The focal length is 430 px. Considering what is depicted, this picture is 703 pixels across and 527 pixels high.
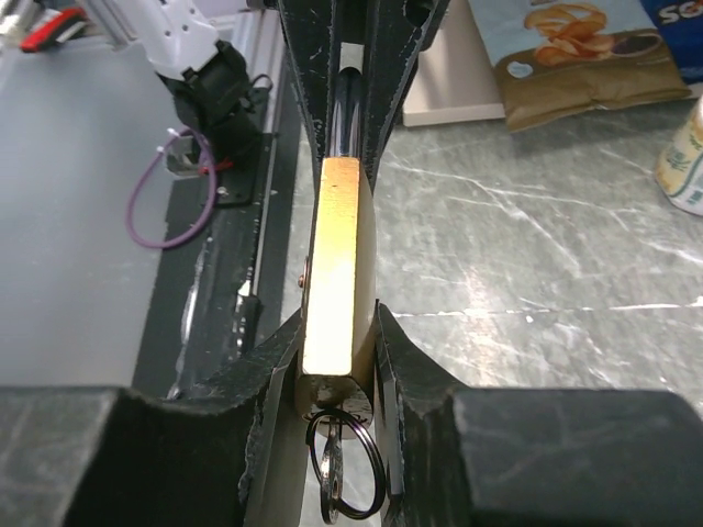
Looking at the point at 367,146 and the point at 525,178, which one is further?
the point at 525,178

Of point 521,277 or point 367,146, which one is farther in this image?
point 521,277

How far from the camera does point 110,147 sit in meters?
0.627

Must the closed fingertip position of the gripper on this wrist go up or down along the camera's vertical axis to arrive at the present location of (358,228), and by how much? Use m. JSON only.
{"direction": "up", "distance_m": 0.025}

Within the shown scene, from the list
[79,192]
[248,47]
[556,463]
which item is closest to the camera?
[556,463]

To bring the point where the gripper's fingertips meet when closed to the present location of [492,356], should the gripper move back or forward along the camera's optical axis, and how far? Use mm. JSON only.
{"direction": "forward", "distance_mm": 264}

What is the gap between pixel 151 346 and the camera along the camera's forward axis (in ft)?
1.542

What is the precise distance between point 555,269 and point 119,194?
1.814 ft

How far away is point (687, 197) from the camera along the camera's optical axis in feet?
1.420

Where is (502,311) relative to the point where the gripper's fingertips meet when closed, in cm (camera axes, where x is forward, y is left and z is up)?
(28.2, -14.8, -3.2)

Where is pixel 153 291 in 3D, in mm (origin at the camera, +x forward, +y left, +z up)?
(501, 241, -35)

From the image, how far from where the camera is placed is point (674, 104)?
509 millimetres

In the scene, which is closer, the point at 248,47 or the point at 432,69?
the point at 432,69

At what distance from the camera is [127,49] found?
73.0 centimetres

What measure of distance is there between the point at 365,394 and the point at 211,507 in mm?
43

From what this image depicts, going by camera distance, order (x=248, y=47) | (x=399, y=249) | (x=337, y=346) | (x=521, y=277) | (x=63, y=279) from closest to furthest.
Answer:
(x=337, y=346) < (x=521, y=277) < (x=399, y=249) < (x=63, y=279) < (x=248, y=47)

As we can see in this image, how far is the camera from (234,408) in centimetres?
6.1

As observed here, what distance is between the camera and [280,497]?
0.090 m

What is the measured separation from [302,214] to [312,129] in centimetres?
38.4

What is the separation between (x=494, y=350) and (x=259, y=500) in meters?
0.375

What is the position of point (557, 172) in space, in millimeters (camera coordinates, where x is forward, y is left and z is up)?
(493, -227, 101)

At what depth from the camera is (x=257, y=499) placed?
0.238ft

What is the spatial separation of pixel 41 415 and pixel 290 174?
1.776 feet

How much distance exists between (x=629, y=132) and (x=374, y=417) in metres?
0.535

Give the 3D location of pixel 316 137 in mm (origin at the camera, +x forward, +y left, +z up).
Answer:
(143, 14, 41)

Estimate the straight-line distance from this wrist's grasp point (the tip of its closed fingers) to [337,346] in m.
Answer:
0.062

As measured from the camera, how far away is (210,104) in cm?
46.8
